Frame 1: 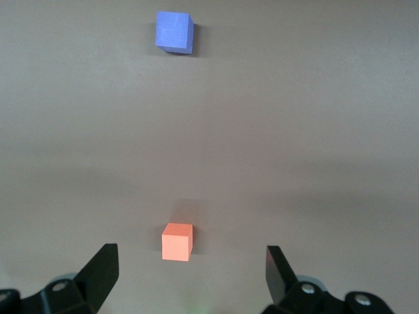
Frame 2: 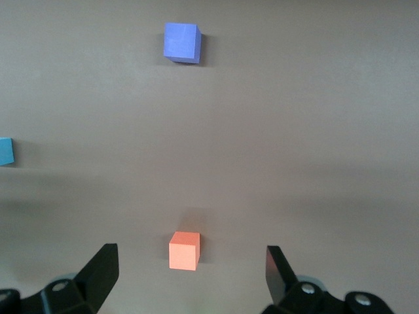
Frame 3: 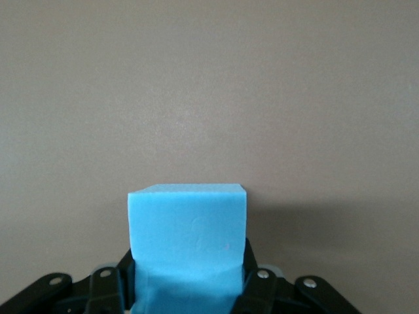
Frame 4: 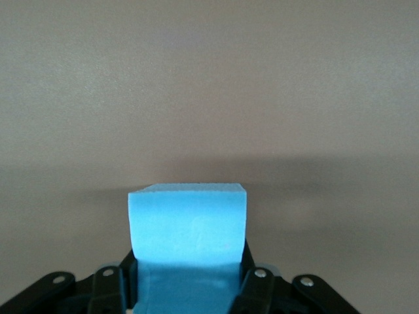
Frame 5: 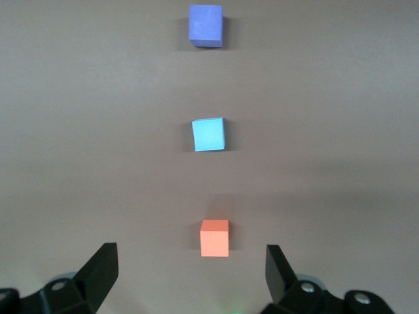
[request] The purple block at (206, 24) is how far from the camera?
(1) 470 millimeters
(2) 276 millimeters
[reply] 1
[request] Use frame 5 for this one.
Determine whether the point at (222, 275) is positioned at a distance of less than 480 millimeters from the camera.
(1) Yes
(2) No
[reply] 2
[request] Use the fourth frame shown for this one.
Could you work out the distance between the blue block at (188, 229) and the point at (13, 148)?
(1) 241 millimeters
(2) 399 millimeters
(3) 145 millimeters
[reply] 3
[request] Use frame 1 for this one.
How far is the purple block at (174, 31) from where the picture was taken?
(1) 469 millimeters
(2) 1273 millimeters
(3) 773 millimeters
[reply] 1
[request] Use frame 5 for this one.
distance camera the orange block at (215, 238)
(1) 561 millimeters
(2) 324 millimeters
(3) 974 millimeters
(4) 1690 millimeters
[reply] 1
